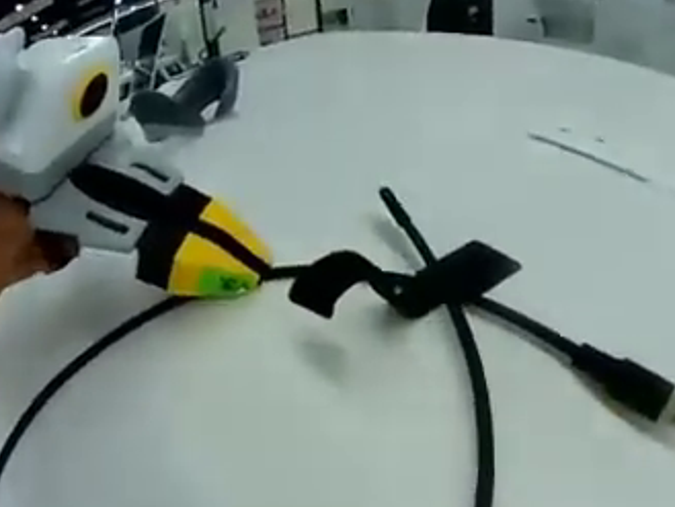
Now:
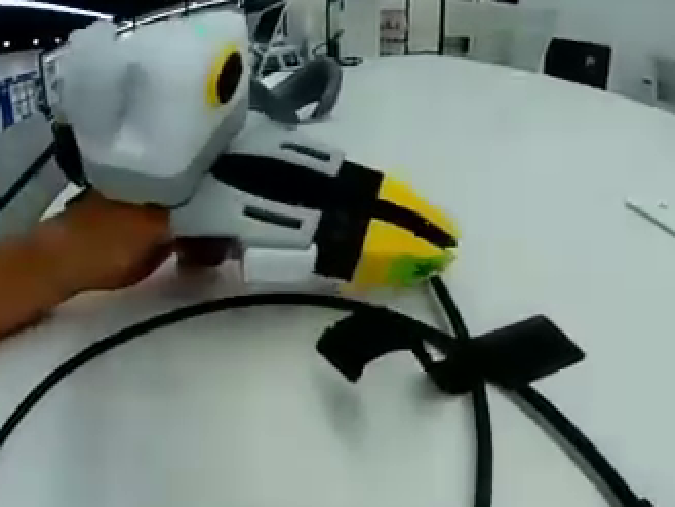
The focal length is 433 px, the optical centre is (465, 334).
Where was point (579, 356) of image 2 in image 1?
[517, 267]
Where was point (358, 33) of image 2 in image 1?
[235, 28]
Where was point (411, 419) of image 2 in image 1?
[386, 347]
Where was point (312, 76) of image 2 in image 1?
[209, 78]
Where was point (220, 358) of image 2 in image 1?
[198, 343]
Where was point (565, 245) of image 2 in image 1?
[482, 180]
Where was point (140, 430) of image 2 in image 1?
[141, 428]
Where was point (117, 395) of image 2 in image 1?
[109, 405]
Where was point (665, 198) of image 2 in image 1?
[566, 124]
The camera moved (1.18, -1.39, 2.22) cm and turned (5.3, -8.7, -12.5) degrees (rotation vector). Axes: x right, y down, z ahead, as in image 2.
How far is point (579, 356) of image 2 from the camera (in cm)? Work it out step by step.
In image 1: (517, 267)
Lens distortion: small
Corrected for the turn = (517, 267) rotated by (-5.3, 8.7, 12.5) degrees = (594, 326)
Shift in y = 326 - 356 = -30 px
Pixels from centre = 326 - 334 = -8 px
Depth = (focal length × move down - pixels from centre × move ahead) / shift = (433 × (-1.39) - (-8) × 2.22) / (-30) = (-601.87 - (-17.76)) / (-30) = -584.11 / (-30) = 19.5 cm
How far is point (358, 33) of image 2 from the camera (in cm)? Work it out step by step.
In image 1: (235, 28)
Lens distortion: too large to triangulate
Depth ≈ 501.5 cm
